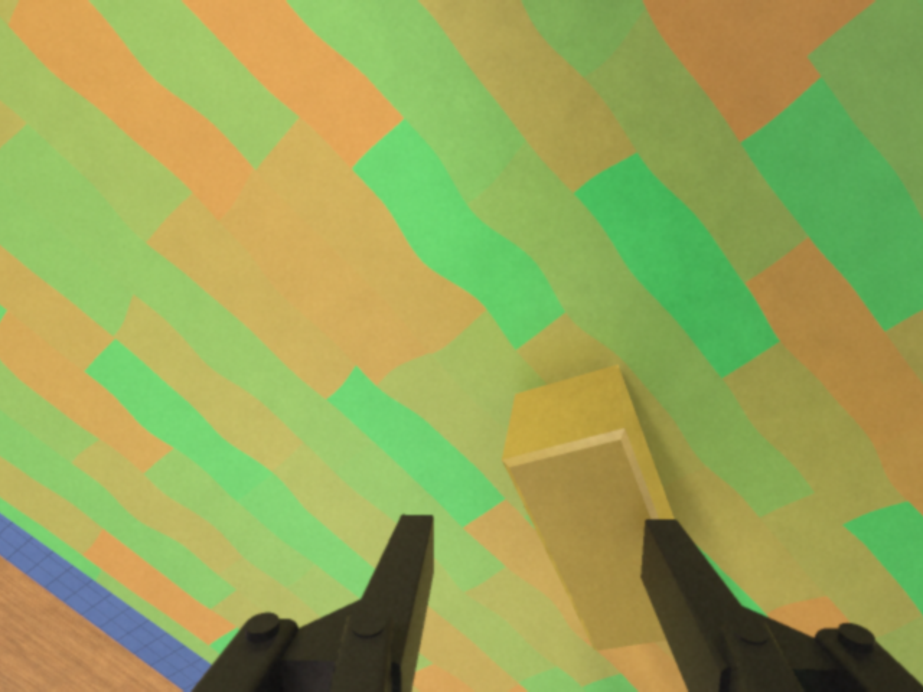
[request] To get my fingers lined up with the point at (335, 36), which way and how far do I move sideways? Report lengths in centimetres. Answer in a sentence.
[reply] The horizontal offset in the image from the tool tip to the point at (335, 36) is 4.2 cm to the left.
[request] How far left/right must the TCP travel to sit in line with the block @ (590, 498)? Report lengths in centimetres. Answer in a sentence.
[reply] Laterally, the block @ (590, 498) lies away from the gripper tips by 1.1 cm to the right.
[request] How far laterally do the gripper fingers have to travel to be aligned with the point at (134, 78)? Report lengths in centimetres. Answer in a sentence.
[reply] Lining my fingers up with the point at (134, 78) takes a sideways move of 8.9 cm to the left.
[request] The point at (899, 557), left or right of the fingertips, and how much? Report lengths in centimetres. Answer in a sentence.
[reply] Seen from the wrist camera, the point at (899, 557) is offset from the fingertips by 10.1 cm to the right.
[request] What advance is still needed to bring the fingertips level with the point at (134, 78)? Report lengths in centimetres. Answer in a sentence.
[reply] The approach-axis offset between the TCP and the point at (134, 78) is 2.6 cm.
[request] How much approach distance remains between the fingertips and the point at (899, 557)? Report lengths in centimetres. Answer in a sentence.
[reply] The axial distance from the jaws to the point at (899, 557) is 3.2 cm.
